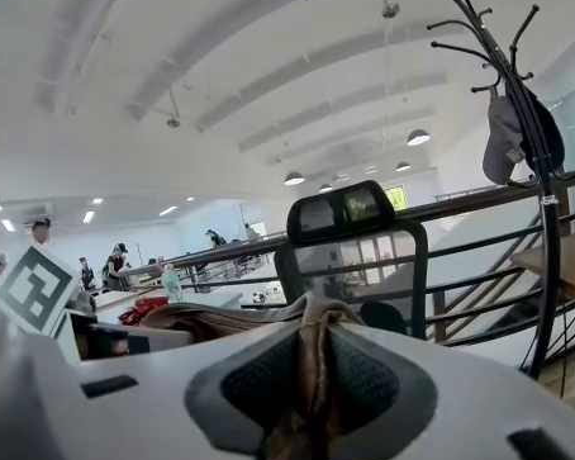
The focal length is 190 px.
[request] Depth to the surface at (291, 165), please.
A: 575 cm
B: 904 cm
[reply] A
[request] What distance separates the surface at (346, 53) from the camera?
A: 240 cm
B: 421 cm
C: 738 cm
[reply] A
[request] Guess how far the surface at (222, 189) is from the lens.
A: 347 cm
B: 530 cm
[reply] B
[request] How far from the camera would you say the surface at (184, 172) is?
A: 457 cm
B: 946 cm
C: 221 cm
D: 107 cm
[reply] A
